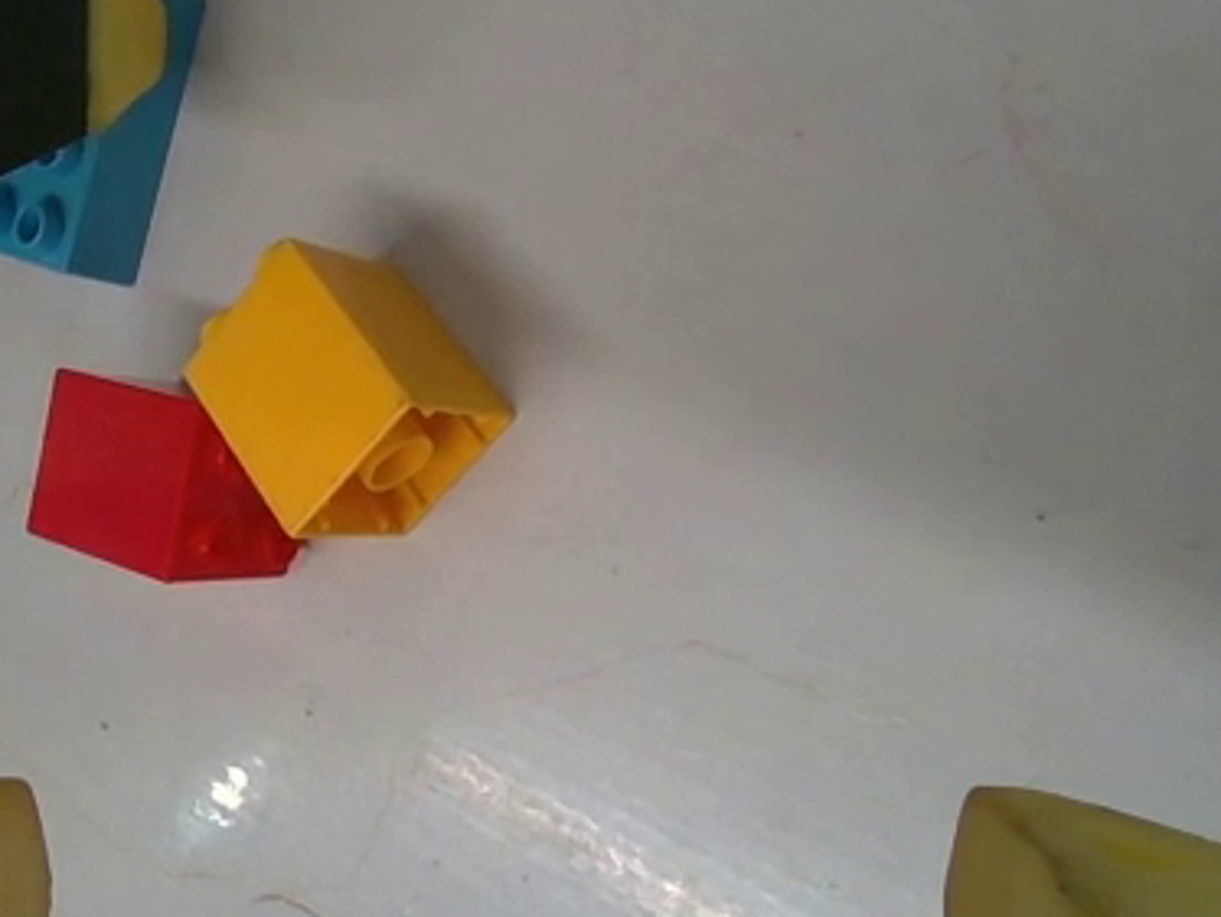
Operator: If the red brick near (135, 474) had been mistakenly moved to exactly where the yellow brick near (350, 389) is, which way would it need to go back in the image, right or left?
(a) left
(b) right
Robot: a
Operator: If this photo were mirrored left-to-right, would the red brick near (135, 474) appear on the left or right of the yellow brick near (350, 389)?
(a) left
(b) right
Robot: b
